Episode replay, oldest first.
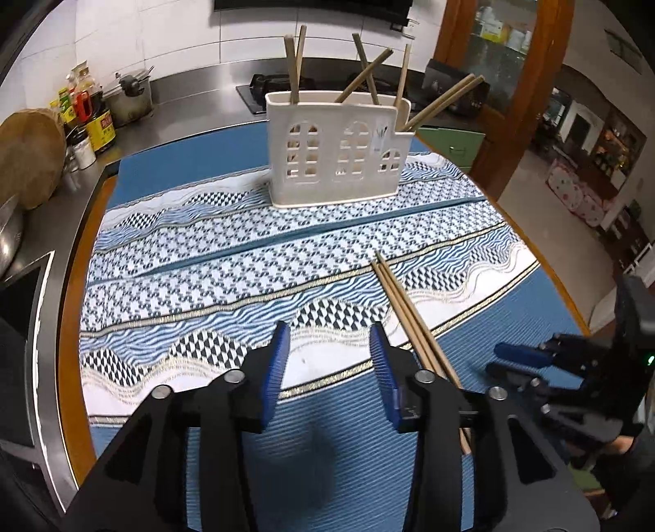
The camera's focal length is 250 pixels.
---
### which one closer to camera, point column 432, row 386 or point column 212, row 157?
Point column 432, row 386 is closer to the camera.

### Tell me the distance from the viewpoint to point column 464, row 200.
Approximately 38.8 centimetres.

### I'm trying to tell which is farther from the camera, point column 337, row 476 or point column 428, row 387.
Point column 337, row 476 is more distant.

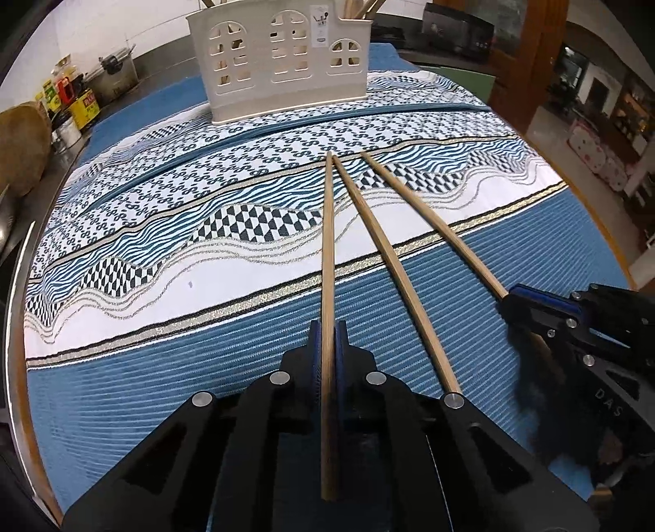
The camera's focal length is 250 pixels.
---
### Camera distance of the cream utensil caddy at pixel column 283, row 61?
The camera is 19.5 centimetres from the cream utensil caddy at pixel column 283, row 61.

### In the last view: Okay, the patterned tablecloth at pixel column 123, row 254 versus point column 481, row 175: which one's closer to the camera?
The patterned tablecloth at pixel column 123, row 254, it seems.

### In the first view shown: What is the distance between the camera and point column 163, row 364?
About 18.8 centimetres from the camera.

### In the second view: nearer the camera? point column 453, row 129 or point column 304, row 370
The closer one is point column 304, row 370.

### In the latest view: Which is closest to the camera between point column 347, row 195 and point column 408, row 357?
The closer one is point column 408, row 357.

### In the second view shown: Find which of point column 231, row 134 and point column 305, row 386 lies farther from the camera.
Probably point column 231, row 134.

